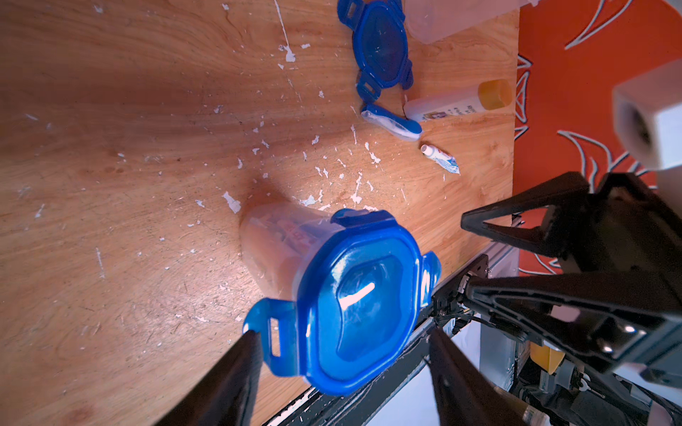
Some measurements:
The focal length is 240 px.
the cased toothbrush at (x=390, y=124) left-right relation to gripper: right
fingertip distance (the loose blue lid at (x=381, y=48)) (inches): 11.7
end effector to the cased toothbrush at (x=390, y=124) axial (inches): 9.7
